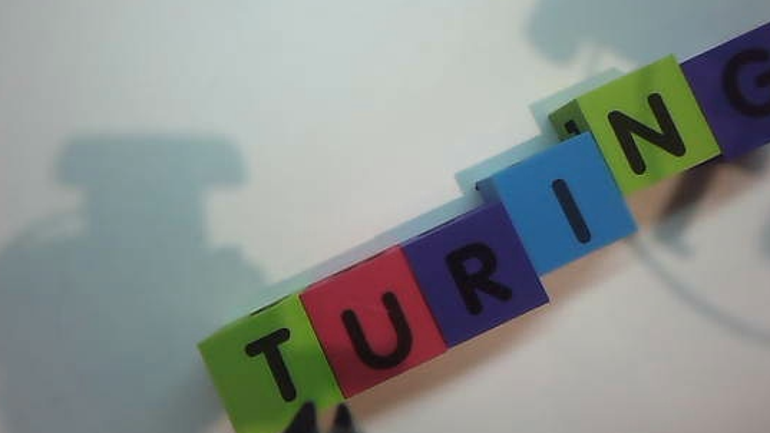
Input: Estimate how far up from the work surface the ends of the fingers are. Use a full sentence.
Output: The tool tip's height over the work surface is 249 millimetres.
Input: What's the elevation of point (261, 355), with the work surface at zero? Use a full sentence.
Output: Relative to the work surface, the height of point (261, 355) is 51 millimetres.
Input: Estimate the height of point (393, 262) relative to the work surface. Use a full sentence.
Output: Point (393, 262) is 51 millimetres above the work surface.
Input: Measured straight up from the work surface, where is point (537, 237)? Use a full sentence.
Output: Measured up from the work surface, point (537, 237) is at 51 millimetres.
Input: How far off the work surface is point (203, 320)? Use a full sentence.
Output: Measured up from the work surface, point (203, 320) is at 0 millimetres.
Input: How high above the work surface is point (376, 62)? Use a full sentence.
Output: Relative to the work surface, the height of point (376, 62) is 0 millimetres.
